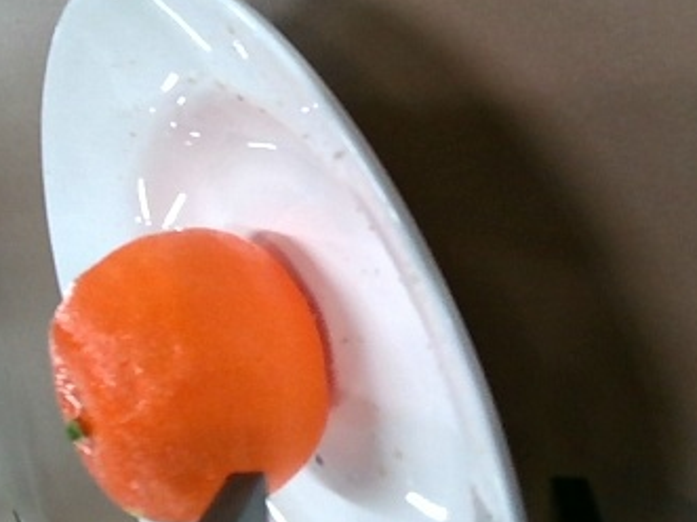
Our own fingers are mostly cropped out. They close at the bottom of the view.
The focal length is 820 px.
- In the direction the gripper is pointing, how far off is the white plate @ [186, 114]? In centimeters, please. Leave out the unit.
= 6.7
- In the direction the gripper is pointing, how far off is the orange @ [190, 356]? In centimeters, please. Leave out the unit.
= 2.3
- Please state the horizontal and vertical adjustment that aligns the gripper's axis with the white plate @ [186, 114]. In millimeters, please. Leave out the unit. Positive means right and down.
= (-64, -82)
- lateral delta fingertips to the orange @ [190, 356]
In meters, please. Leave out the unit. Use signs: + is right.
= -0.051
